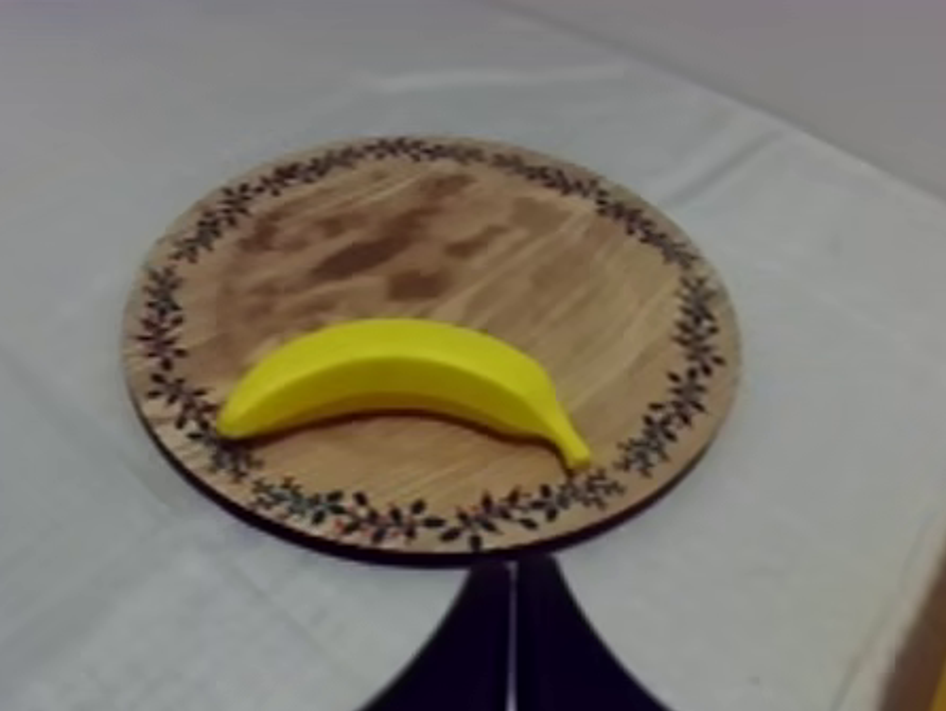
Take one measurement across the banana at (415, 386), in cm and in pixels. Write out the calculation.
Physical size ≈ 12.6 cm
Edges: (246, 371), (557, 400)
Size in the image = √((557 - 246)² + (400 - 371)²) = 312 px
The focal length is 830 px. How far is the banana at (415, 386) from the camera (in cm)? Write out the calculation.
Distance from the camera = focal length × physical size / size in the image = 830 × 12.6 / 312 = 33.5 cm
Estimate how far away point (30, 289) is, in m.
0.37
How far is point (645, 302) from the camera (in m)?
0.41
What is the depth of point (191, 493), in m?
0.30
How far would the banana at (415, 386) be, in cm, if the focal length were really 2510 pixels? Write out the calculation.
Distance from the camera = focal length × physical size / size in the image = 2510 × 12.6 / 312 = 101.4 cm
